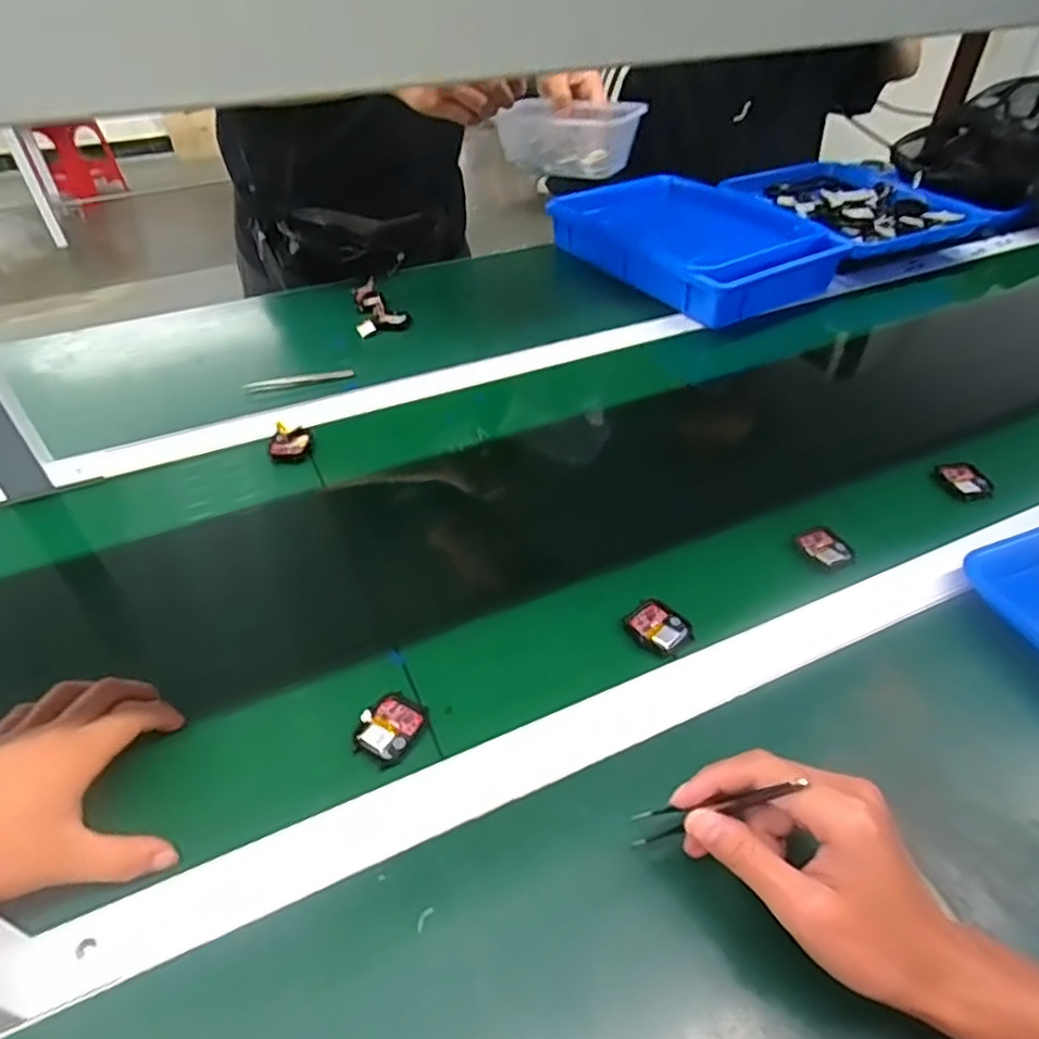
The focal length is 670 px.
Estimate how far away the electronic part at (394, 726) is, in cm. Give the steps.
Opposite edges: (408, 698), (371, 757)
Physical size ≈ 4.6 cm
Size in pixels = sqrt((408 - 371)^2 + (757 - 698)^2) = 70 px
Depth = focal length * physical size / size in pixels = 670 * 4.6 / 70 = 44.0 cm
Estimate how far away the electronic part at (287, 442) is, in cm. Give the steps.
Opposite edges: (269, 442), (312, 442)
Physical size ≈ 4.3 cm
Size in pixels = 312 - 269 = 43 px
Depth = focal length * physical size / size in pixels = 670 * 4.3 / 43 = 67.0 cm
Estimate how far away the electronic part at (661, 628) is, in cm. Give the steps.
Opposite edges: (636, 606), (679, 650)
Physical size ≈ 4.6 cm
Size in pixels = sqrt((679 - 636)^2 + (650 - 606)^2) = 62 px
Depth = focal length * physical size / size in pixels = 670 * 4.6 / 62 = 49.7 cm
